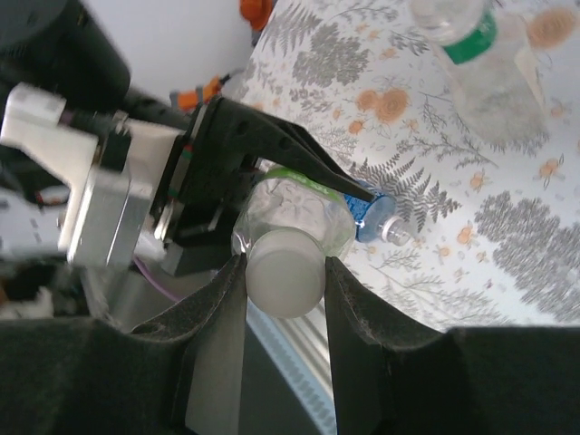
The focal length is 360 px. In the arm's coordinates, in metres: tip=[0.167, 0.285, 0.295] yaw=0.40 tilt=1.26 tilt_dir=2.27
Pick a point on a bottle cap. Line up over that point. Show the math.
Bottle cap: at (283, 273)
Going straight down, the gripper lands at: (287, 261)
Gap right in the image ≈ 0.007 m
Gap up in the image ≈ -0.006 m
Image right, in the arm's axes = (cos(yaw), sin(yaw)) = (cos(0.40), sin(0.40)) = (0.921, 0.389)
Image up, in the arm's axes = (-sin(yaw), cos(yaw)) = (-0.389, 0.921)
Move = gap right × image right + gap up × image up = 0.007 × (0.921, 0.389) + (-0.006) × (-0.389, 0.921) = (0.009, -0.003) m
Goal = tip + move = (0.167, 0.285) + (0.009, -0.003) = (0.176, 0.282) m
Length of the move = √(0.009² + (-0.003)²) = 0.009 m
Lined up to begin with (within 0.02 m)? 0.009 < 0.02, so yes
